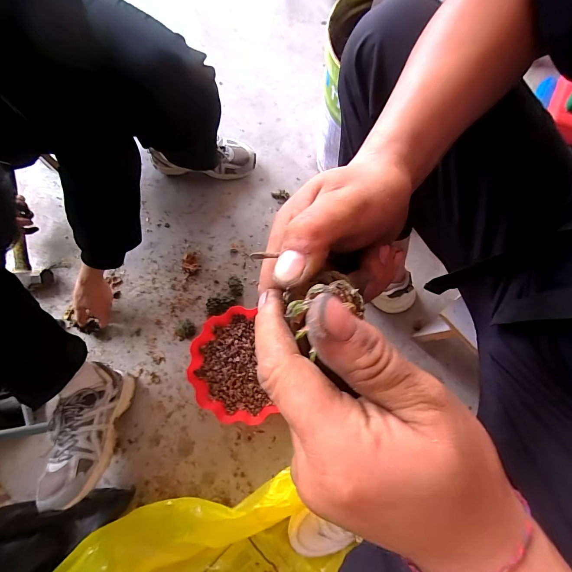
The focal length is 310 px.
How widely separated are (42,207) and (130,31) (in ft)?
2.094

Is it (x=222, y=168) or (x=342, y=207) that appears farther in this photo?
(x=222, y=168)

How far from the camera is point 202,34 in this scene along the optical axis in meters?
0.995

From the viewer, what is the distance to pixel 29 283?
0.721 m

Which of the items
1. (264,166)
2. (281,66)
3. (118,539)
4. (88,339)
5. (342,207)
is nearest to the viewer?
(342,207)

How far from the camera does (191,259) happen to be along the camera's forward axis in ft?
2.467

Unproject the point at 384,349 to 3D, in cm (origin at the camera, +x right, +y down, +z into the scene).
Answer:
(3.7, 2.4, 12.0)

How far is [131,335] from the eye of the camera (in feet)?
2.368

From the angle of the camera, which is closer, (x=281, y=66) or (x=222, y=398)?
(x=222, y=398)

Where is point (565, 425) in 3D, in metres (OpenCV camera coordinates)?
(0.271, 0.135, 0.304)

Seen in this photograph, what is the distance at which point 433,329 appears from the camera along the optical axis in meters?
0.674

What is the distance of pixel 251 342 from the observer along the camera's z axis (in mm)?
674

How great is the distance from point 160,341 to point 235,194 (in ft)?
1.343

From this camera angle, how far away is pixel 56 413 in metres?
0.535

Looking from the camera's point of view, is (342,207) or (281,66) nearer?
(342,207)

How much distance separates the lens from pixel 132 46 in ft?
1.212

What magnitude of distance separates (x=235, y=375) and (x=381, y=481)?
0.585 meters

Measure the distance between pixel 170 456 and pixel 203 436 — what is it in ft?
0.260

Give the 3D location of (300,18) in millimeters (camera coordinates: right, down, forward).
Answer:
(46, -851, 999)

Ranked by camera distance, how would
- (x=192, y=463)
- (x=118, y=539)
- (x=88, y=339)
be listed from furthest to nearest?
(x=88, y=339)
(x=192, y=463)
(x=118, y=539)

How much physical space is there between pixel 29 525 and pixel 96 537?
0.112 metres

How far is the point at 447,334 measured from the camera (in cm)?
56.4

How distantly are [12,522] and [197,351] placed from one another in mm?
398
